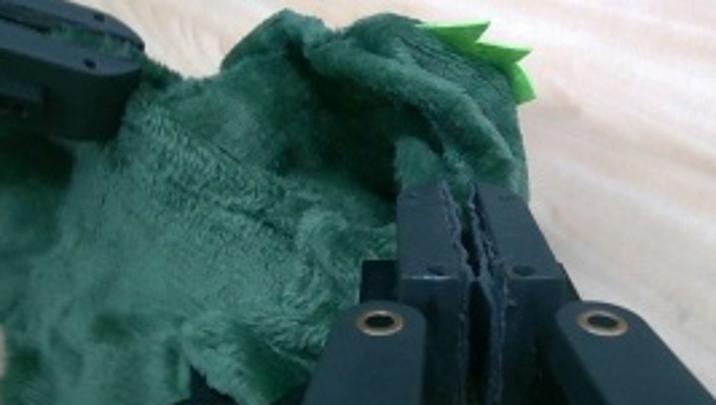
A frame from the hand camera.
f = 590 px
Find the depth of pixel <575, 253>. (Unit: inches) Depth: 7.9 inches.
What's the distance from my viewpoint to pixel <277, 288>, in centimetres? Roughly 12.0 centimetres.
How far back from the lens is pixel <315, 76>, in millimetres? It's roughly 154 millimetres from the lens.
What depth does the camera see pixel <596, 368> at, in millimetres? 61 millimetres, roughly.
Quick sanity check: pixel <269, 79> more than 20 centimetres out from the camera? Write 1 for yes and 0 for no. 0
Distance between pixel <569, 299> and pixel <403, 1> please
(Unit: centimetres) Roughly 26.2 centimetres in a straight line.
